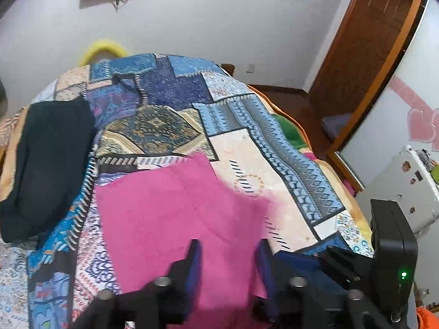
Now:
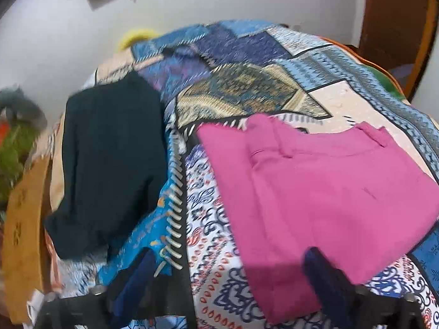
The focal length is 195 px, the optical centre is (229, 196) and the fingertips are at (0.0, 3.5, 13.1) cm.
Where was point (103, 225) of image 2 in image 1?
[37, 220]
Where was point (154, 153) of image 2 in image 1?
[76, 172]
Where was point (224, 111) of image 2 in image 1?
[129, 149]
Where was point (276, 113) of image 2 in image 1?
[165, 155]
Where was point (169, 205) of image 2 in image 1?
[77, 211]
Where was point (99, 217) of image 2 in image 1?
[34, 213]
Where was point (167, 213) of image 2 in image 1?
[74, 216]
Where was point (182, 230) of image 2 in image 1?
[81, 228]
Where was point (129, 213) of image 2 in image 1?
[54, 215]
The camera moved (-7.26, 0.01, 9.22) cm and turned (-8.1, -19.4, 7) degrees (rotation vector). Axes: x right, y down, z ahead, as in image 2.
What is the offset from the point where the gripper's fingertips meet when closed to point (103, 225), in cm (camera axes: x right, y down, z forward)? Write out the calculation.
In image 1: (37, 220)
Lens distortion: too large to triangulate
Estimated depth ≈ 21.0 cm
Right of the camera ≈ -16.3 cm
Down from the camera ≈ 3.8 cm
From the fingertips = (right, down, depth) − fingertips = (-16.3, 3.8, 21.0) − (0.0, 3.5, 13.1) = (-16.3, 0.3, 7.9) cm
Between the fingers? no
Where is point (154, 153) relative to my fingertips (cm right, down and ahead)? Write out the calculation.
In image 1: (76, 172)
Lens distortion: too large to triangulate
Estimated depth ≈ 21.4 cm
Right of the camera ≈ -9.0 cm
Down from the camera ≈ -5.0 cm
From the fingertips = (right, down, depth) − fingertips = (-9.0, -5.0, 21.4) − (0.0, 3.5, 13.1) = (-9.0, -8.5, 8.3) cm
Between the fingers? no
